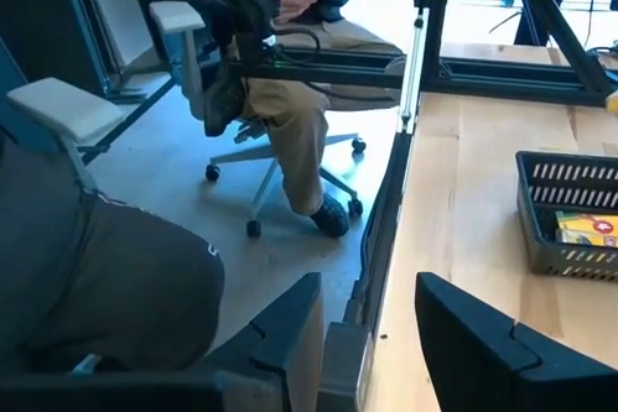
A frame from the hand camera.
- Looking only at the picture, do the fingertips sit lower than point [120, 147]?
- yes
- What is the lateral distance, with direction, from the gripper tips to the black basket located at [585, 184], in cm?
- 21.2 centimeters to the right
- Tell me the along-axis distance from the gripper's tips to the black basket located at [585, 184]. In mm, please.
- 255 millimeters
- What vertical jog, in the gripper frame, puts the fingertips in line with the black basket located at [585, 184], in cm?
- 4.5 centimeters down
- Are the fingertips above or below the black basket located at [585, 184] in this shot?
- below
